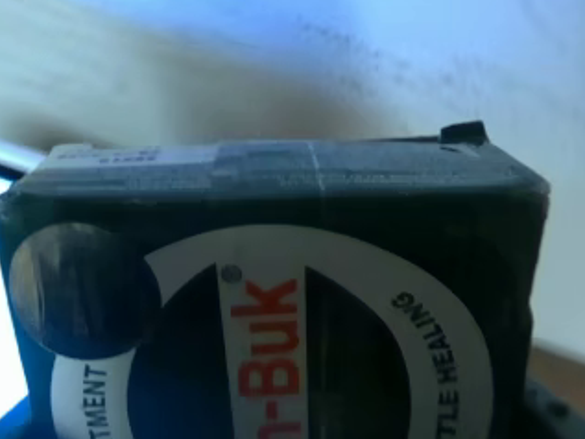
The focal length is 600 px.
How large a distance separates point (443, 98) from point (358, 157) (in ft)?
0.433

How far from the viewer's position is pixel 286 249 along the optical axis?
64 millimetres

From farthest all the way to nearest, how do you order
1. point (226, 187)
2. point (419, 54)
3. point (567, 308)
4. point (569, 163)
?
point (567, 308) > point (569, 163) > point (419, 54) > point (226, 187)

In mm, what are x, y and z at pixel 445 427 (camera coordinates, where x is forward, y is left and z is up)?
(73, -18, -24)

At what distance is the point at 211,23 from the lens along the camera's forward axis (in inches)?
7.32

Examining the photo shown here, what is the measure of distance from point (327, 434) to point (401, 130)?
0.158 m

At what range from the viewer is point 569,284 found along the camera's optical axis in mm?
290

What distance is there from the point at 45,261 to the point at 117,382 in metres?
0.016

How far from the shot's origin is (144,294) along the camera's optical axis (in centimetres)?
6.5

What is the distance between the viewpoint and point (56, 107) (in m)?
0.234

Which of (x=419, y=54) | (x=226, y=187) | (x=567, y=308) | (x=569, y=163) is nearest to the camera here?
(x=226, y=187)

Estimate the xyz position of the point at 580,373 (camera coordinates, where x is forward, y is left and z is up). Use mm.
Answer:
(359, -166, -89)

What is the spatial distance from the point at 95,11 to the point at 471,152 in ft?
0.500

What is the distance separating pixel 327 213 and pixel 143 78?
168 millimetres

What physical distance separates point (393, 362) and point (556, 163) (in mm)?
174

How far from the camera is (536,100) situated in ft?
0.637

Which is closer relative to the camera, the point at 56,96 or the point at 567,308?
the point at 56,96

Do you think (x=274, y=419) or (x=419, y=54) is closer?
(x=274, y=419)

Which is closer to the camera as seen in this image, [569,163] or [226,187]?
[226,187]

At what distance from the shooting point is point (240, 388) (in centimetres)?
6.9

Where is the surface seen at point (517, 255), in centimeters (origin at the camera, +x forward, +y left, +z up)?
(6.6, -2.4, -0.4)

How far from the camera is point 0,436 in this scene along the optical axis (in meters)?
0.069

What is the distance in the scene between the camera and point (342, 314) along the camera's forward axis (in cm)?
6.7
